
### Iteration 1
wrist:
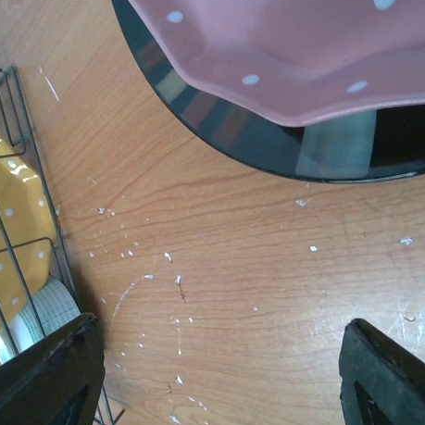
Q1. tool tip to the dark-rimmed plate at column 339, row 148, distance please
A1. The Euclidean distance from the gripper fingertips to the dark-rimmed plate at column 339, row 148 is 2.9in.

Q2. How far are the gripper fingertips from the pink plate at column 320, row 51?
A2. The gap between the jaw tips and the pink plate at column 320, row 51 is about 3.7in.


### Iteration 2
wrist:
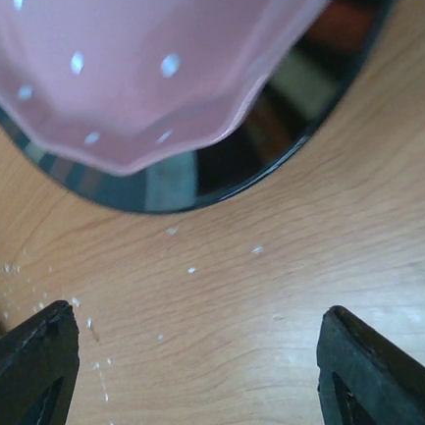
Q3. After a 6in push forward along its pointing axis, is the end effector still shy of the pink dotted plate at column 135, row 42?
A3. No


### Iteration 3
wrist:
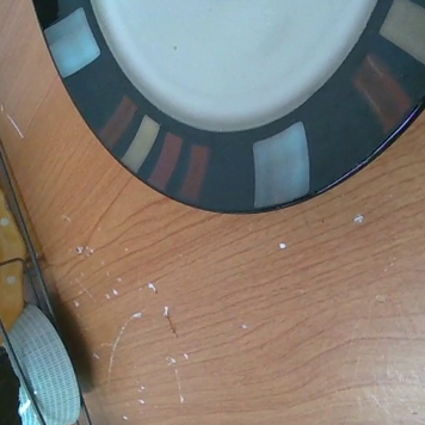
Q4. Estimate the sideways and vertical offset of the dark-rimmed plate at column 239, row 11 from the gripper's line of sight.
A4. The sideways and vertical offset from the gripper's axis to the dark-rimmed plate at column 239, row 11 is 0.1in left and 2.3in up.

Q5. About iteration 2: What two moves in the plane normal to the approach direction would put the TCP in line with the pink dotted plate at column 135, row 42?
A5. To point right at the pink dotted plate at column 135, row 42, I need to shift 1.0in left and 2.1in up.

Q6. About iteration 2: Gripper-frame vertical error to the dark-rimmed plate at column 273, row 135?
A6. In the eye-in-hand camera, the up/down gap between the gripper's aim and the dark-rimmed plate at column 273, row 135 is 1.1in up.

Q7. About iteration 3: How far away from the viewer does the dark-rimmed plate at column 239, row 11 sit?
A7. The depth of the dark-rimmed plate at column 239, row 11 is 7.1in.

